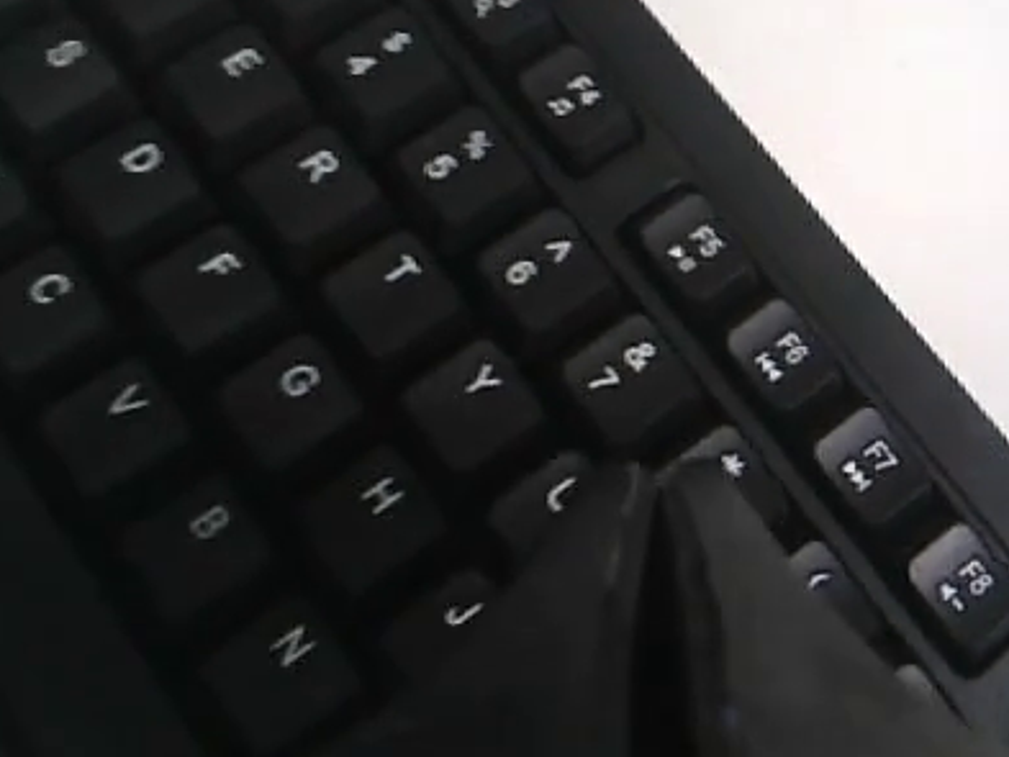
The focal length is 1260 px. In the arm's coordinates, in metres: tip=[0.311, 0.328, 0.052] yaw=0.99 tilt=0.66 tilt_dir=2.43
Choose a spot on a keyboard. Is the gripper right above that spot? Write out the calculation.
Keyboard: pixel (283, 211)
Spot straight below the gripper: (606, 624)
Offset right in the image ≈ -0.046 m
Offset up in the image ≈ 0.054 m
Image right, in the arm's axes = (cos(yaw), sin(yaw)) = (cos(0.99), sin(0.99)) = (0.549, 0.836)
Image up, in the arm's axes = (-sin(yaw), cos(yaw)) = (-0.836, 0.549)
Move = offset right * image right + offset up * image up = -0.046 * (0.549, 0.836) + 0.054 * (-0.836, 0.549) = (-0.070, -0.009) m
Target = tip + move = (0.311, 0.328) + (-0.070, -0.009) = (0.241, 0.319) m
Length of the move = sqrt((-0.070)^2 + (-0.009)^2) = 0.071 m
Lined up (within 0.02 m)? 0.071 >= 0.02, so no
